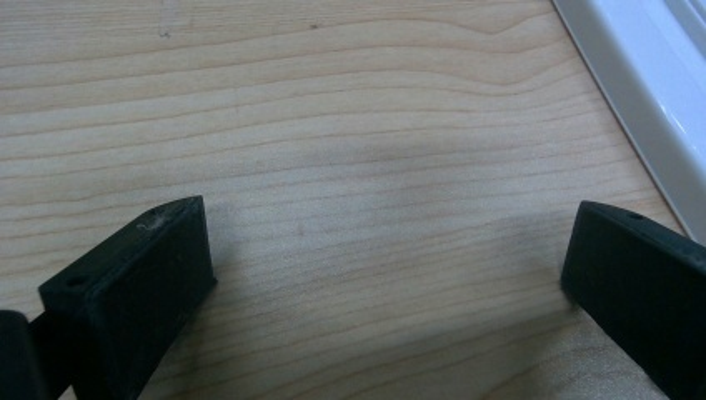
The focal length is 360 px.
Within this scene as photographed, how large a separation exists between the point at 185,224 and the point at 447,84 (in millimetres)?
94

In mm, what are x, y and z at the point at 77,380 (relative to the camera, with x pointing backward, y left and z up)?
(-57, 43, -29)

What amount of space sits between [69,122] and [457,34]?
13.6cm

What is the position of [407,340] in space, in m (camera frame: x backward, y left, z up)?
(-0.089, -0.014, -0.035)

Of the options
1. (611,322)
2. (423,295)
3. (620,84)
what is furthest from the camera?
(620,84)

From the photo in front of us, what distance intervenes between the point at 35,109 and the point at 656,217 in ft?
0.639

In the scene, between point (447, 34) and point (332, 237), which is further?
point (447, 34)

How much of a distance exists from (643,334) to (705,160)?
64mm

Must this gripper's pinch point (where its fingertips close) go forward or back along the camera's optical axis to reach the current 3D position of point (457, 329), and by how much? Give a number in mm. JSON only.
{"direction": "back", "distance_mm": 22}

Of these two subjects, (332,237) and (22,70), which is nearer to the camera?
(332,237)

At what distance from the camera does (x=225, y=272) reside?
0.096 m

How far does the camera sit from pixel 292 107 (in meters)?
0.118

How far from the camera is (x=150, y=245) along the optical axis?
0.213ft

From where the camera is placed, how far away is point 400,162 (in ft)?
0.361

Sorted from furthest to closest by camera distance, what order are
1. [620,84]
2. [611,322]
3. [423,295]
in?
[620,84]
[423,295]
[611,322]

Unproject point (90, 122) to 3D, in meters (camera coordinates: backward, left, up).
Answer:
(-0.114, 0.083, 0.025)

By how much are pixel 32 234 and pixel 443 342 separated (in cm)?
11.5

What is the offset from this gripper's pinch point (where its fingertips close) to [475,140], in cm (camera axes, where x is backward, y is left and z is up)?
(-0.1, -2.9, 2.5)

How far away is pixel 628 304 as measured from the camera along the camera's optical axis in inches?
2.75

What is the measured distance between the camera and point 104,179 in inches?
4.19

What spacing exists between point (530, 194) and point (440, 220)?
1.14 inches

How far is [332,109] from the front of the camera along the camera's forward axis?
0.387ft

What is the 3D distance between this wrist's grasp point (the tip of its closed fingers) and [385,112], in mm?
35

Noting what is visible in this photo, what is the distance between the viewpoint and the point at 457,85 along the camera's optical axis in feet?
0.402

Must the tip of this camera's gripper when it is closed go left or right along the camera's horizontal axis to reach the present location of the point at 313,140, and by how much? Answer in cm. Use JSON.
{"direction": "left", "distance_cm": 2.2}

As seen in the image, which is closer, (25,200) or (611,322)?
(611,322)

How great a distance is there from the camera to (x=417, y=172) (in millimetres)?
109
